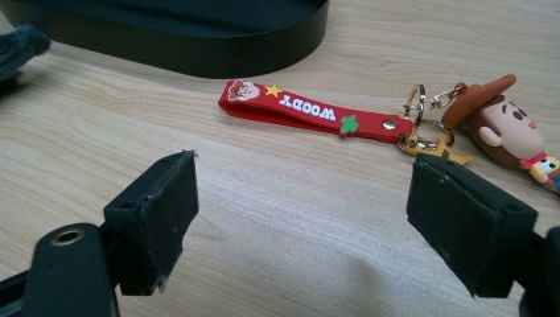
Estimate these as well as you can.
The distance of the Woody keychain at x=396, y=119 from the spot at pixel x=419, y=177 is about 8.0 cm.
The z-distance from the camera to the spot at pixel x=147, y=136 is 16.1 cm.
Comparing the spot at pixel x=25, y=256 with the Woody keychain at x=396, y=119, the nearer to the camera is the spot at pixel x=25, y=256.
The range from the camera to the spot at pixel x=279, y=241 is 12.4 cm.
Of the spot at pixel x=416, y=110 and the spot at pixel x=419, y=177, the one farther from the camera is the spot at pixel x=416, y=110.
